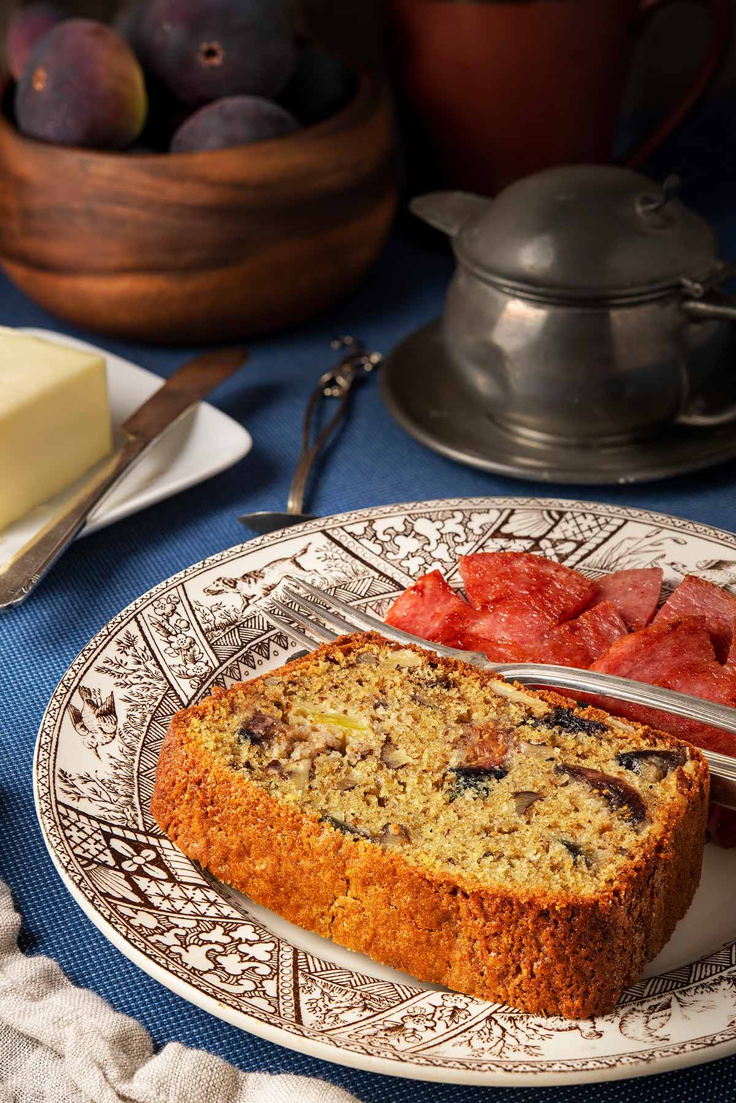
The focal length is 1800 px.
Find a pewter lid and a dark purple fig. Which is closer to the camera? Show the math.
Pewter lid: at (578, 233), depth ≈ 53.0 cm
Dark purple fig: at (82, 88), depth ≈ 59.5 cm
Depths: 53.0 < 59.5
Answer: pewter lid
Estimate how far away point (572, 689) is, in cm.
43.8
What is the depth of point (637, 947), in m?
0.39
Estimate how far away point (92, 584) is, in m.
0.53
